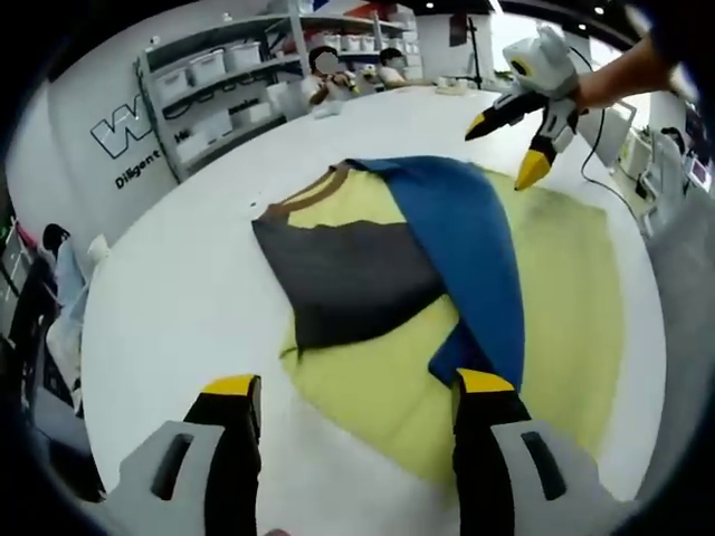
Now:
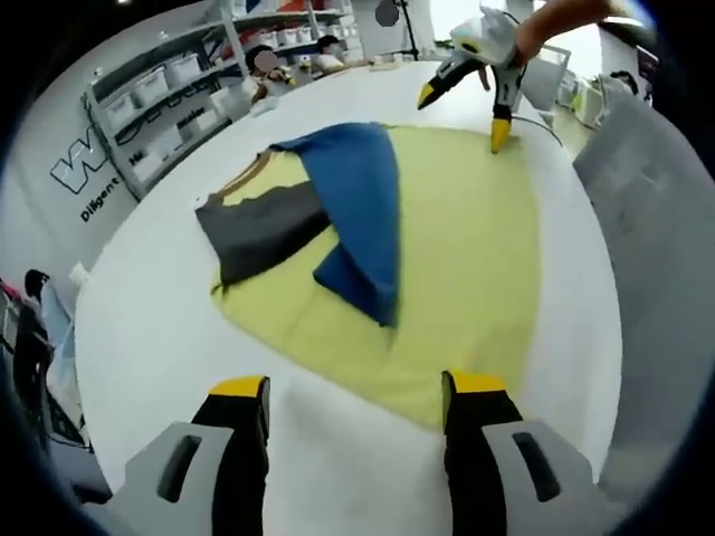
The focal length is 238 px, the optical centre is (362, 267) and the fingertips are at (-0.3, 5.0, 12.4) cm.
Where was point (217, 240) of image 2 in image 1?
[286, 279]
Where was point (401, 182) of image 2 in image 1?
[514, 248]
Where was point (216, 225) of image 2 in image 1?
[282, 251]
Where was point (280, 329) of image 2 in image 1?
[385, 429]
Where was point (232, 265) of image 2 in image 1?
[313, 323]
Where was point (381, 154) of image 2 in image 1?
[493, 209]
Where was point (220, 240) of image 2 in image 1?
[292, 281]
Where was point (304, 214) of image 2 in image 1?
[408, 272]
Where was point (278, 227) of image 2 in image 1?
[374, 281]
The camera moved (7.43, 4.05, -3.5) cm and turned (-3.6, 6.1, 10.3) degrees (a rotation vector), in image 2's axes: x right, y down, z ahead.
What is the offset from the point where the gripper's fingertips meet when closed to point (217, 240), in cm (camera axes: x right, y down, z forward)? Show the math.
Same point in image 1: (286, 279)
Lens distortion: too large to triangulate
Depth ≈ 22.4 cm
Right of the camera ≈ -15.8 cm
Down from the camera ≈ -2.9 cm
From the fingertips = (right, down, depth) − fingertips = (-15.8, -2.9, 22.4) − (-0.3, 5.0, 12.4) = (-15.5, -7.9, 10.0) cm
If I closed now, would that point be between the fingertips? no
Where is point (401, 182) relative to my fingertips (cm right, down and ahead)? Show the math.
Same point in image 1: (514, 248)
Lens distortion: too large to triangulate
Depth ≈ 23.8 cm
Right of the camera ≈ 4.2 cm
Down from the camera ≈ -9.0 cm
From the fingertips = (right, down, depth) − fingertips = (4.2, -9.0, 23.8) − (-0.3, 5.0, 12.4) = (4.5, -14.0, 11.4) cm
If I closed now, would that point be between the fingertips? no
